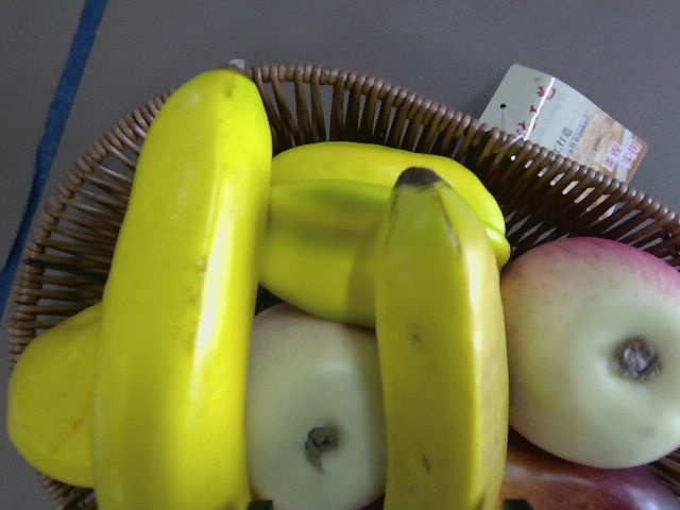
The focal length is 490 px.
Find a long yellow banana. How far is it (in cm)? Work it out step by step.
Pixel: (440, 329)
Edges: (379, 342), (504, 336)
Size in pixels = √((504 - 379)² + (342 - 336)²) = 125 px
True size ≈ 3.4 cm
Depth = focal length × true size / size in pixels = 490 × 3.4 / 125 = 13.3 cm
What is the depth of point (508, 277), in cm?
18.0
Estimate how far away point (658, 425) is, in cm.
15.3
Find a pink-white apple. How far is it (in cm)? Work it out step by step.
Pixel: (591, 305)
Edges: (590, 238), (590, 464)
Size in pixels = 464 - 238 = 226 px
True size ≈ 7.7 cm
Depth = focal length × true size / size in pixels = 490 × 7.7 / 226 = 16.7 cm
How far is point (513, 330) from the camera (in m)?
0.165
